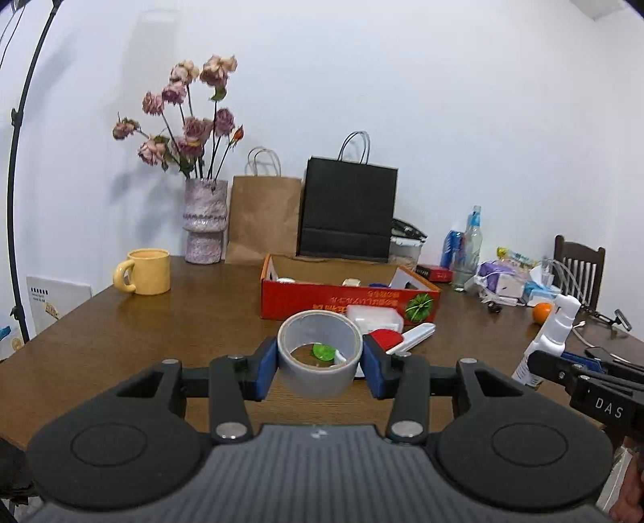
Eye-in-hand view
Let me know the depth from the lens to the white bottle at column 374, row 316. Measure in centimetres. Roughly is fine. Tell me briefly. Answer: Roughly 45 cm from the viewpoint.
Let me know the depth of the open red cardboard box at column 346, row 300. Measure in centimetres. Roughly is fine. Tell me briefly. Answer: Roughly 51 cm from the viewpoint.
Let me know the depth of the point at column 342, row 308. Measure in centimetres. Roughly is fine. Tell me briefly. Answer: Roughly 51 cm from the viewpoint.
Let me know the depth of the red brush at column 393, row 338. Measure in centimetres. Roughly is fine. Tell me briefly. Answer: Roughly 42 cm from the viewpoint.
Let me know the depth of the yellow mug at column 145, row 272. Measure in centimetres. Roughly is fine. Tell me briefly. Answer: Roughly 51 cm from the viewpoint.
